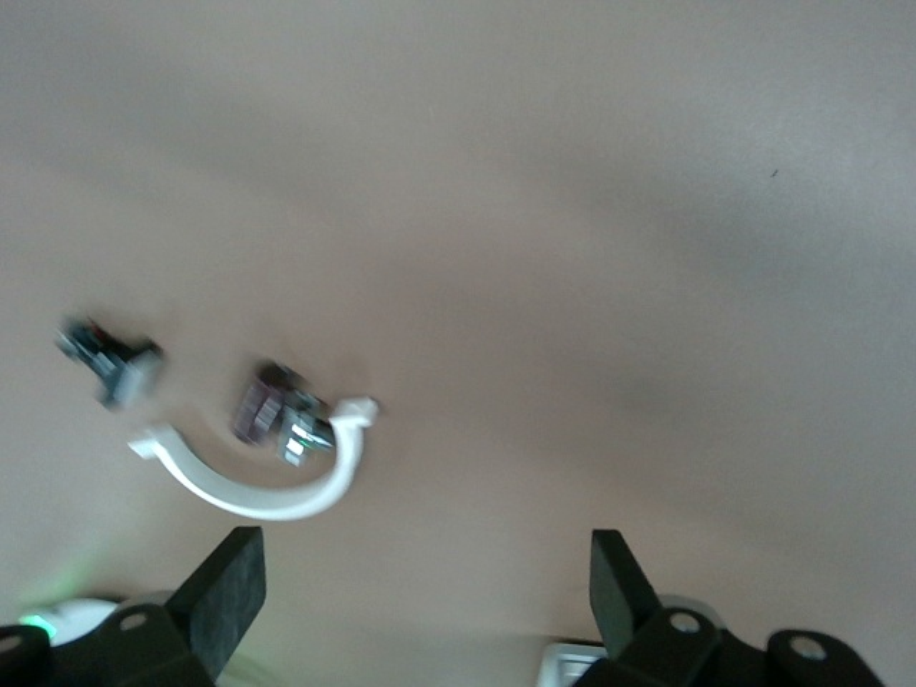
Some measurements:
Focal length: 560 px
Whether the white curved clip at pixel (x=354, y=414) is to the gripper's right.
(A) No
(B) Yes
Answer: (A)
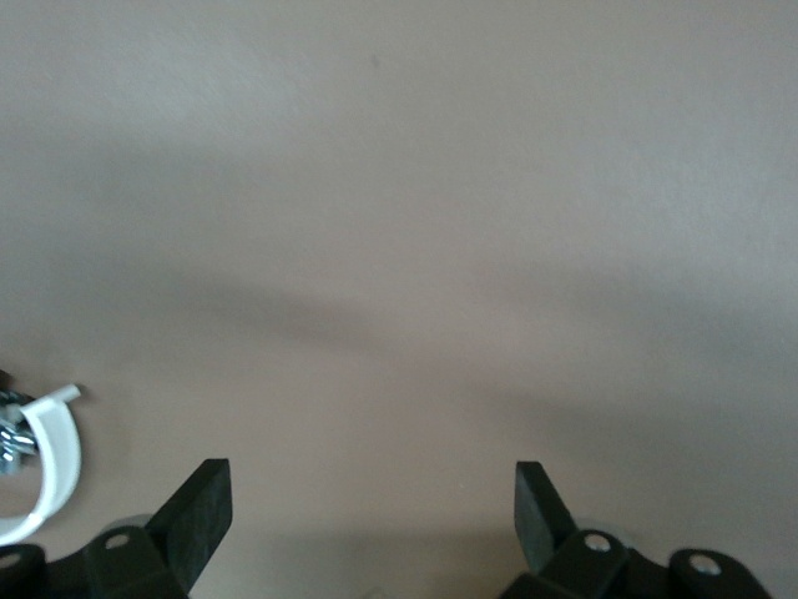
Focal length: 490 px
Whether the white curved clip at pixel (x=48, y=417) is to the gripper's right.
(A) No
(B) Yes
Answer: (A)
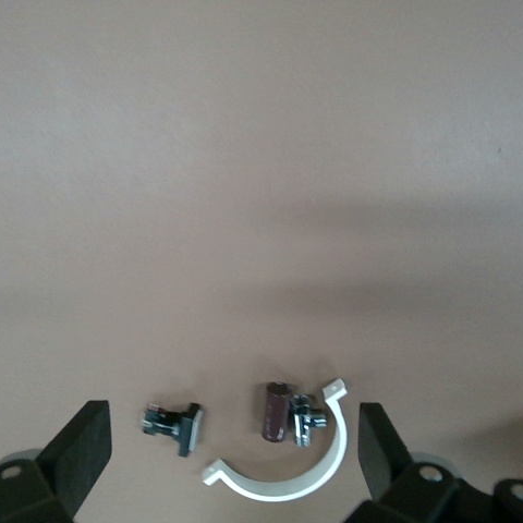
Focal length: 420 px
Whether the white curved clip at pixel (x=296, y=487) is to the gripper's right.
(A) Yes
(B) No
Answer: (A)
